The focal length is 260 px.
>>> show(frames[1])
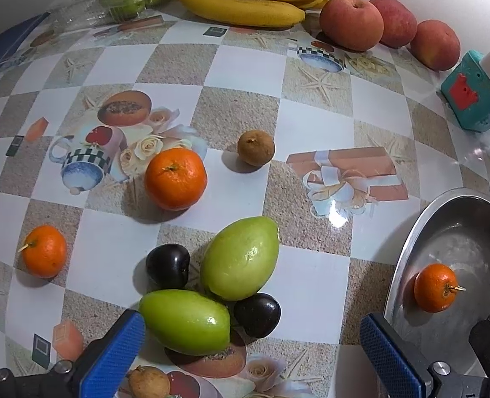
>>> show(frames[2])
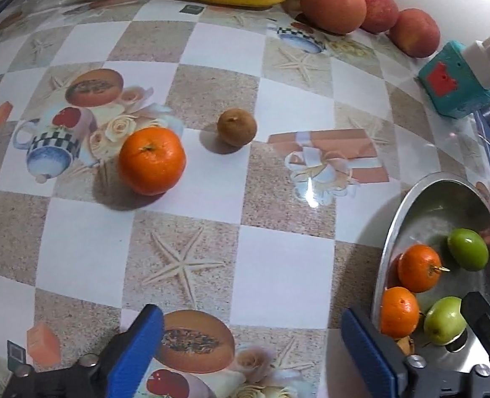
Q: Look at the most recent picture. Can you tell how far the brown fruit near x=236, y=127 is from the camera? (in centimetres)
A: Estimated at 15.6 centimeters.
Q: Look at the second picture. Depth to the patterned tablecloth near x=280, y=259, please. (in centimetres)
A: Its depth is about 15.9 centimeters.
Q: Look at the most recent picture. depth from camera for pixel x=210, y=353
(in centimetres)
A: Approximately 13.3 centimeters.
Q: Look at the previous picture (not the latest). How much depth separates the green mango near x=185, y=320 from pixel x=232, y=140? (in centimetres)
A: Estimated 7.4 centimeters.
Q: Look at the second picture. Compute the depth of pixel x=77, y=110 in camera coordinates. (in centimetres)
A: Estimated at 16.2 centimeters.
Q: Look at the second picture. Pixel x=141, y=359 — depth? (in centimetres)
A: 7.6 centimeters.
